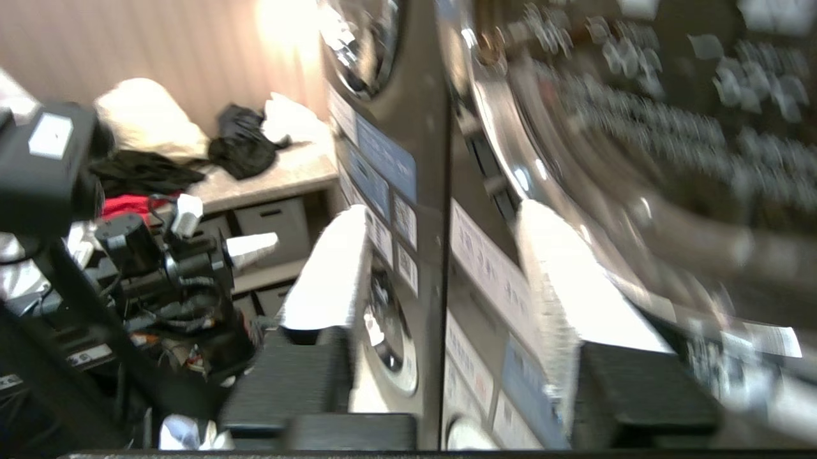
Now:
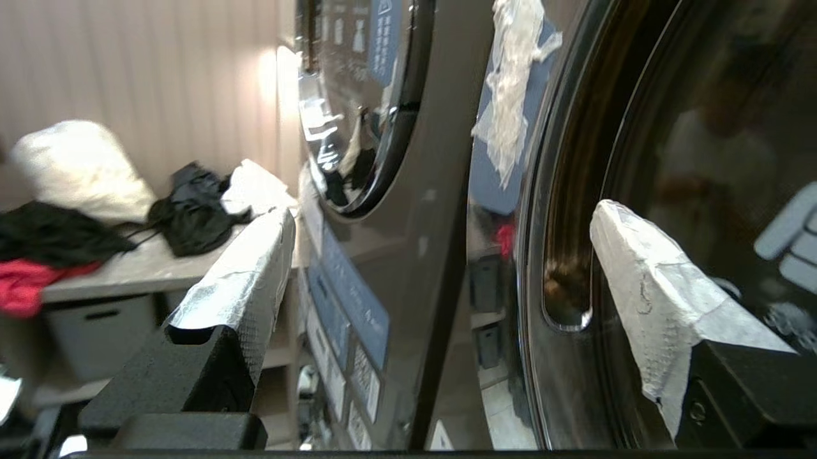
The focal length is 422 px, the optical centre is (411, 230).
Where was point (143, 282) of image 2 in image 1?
[218, 200]
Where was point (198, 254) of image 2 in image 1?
[254, 175]
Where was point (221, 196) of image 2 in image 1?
[260, 127]
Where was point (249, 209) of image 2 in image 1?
[287, 138]
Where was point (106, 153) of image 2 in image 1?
[163, 104]
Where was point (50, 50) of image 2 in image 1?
[100, 21]
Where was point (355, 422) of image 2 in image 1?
[403, 260]
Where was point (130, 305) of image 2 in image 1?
[211, 226]
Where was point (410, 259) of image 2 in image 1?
[421, 107]
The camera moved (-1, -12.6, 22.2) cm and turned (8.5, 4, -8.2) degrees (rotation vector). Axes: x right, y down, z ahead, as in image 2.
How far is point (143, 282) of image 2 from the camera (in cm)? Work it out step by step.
Match in image 1: (218, 200)
Lens distortion: small
Without the rotation = (218, 200) rotated by (-8.5, -4, 8.2) degrees = (184, 232)
Disparity in y = 232 - 282 = -50 px
Pixels from centre = 232 - 230 = 2 px
Depth = (focal length · move down - pixels from centre · move ahead) / disparity = (422 · (-12.6) - 2 · 22.2) / (-50) = (-5317.2 - 44.4) / (-50) = -5361.6 / (-50) = 107.2 cm
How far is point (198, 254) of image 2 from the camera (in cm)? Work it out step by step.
Match in image 1: (254, 175)
Lens distortion: small
Without the rotation = (254, 175) rotated by (-8.5, -4, 8.2) degrees = (227, 213)
Disparity in y = 213 - 254 = -41 px
Pixels from centre = 213 - 230 = -17 px
Depth = (focal length · move down - pixels from centre · move ahead) / disparity = (422 · (-12.6) - (-17) · 22.2) / (-41) = (-5317.2 - (-377.4)) / (-41) = -4939.8 / (-41) = 120.5 cm
